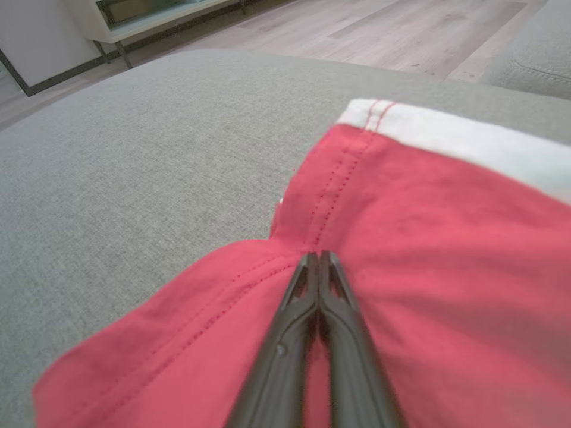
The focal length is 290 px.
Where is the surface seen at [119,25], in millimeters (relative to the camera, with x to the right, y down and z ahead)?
(-860, -980, 1647)

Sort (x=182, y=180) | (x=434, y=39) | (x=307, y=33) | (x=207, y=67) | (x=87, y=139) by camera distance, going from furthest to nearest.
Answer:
(x=307, y=33) > (x=434, y=39) > (x=207, y=67) > (x=87, y=139) > (x=182, y=180)

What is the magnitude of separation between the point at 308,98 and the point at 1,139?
1.069 ft

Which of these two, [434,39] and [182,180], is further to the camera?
[434,39]

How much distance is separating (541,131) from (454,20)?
5.639 feet

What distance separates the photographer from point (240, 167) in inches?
6.95

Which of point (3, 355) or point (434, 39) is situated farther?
point (434, 39)

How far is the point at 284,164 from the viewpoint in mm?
169

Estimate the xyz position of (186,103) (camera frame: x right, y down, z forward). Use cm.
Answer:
(-8.4, -9.4, 26.6)

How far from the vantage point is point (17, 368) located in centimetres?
12.0

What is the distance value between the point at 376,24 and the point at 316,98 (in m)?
1.69

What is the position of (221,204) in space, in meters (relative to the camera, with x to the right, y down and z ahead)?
(-0.033, -0.004, 0.156)

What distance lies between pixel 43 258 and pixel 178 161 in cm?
8.9

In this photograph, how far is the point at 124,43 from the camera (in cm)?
178.9

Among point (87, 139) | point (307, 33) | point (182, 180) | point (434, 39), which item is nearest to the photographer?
point (182, 180)

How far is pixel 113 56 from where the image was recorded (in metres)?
1.83

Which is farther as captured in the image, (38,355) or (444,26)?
(444,26)

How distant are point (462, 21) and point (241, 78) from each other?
5.440 ft

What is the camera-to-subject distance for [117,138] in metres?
0.24

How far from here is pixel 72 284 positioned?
0.14 metres

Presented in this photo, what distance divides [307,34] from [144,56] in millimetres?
953

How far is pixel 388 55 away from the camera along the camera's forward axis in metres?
1.24

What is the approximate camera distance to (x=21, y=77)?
1.62 meters
